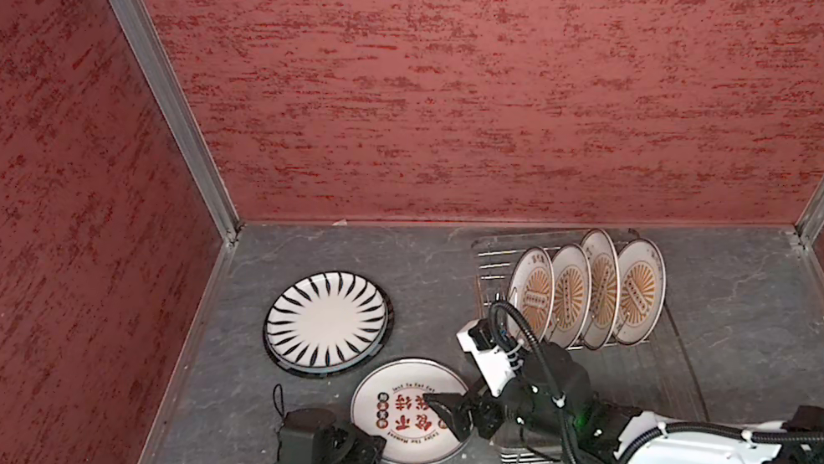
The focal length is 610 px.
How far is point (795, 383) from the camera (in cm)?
102.3
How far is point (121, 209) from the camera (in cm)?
92.7
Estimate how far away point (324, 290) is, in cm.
110.1
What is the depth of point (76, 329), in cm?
81.6
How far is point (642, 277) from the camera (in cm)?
101.1
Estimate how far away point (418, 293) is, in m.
1.14
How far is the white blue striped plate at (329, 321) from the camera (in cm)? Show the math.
Edge pixels: (285, 365), (373, 277)
Actual span: about 21.5 cm
Span in the image = sqrt((373 - 285)^2 + (365 - 277)^2) = 124 px
Depth = focal length * actual span / span in the image = 610 * 21.5 / 124 = 105.8 cm
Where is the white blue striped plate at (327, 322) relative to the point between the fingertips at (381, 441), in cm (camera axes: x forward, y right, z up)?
15.3, -12.3, 17.0
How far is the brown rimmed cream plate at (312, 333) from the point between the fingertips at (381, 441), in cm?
24.6
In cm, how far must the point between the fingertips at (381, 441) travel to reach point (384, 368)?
12.9
